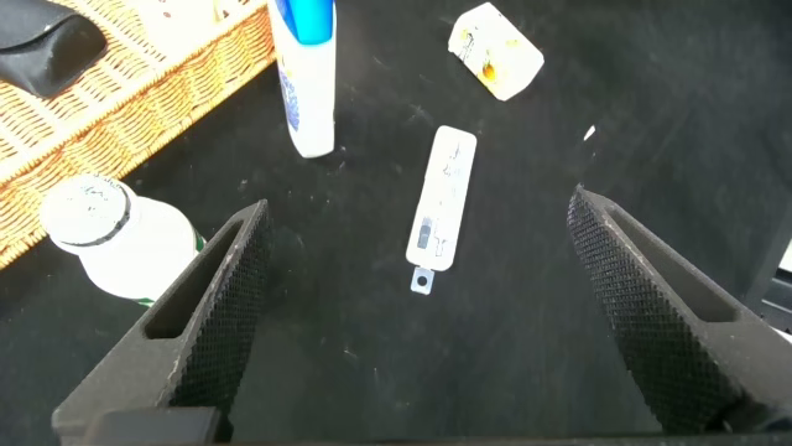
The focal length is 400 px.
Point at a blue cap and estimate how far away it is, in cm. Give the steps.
Location: (314, 25)
Endpoints: (286, 22), (332, 22)
Span in pixels = 332 - 286 = 46 px
True span ≈ 2.4 cm
Depth = focal length × true span / span in pixels = 400 × 2.4 / 46 = 20.9 cm
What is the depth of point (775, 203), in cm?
38.3
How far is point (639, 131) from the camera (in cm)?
39.2
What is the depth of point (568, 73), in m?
0.409
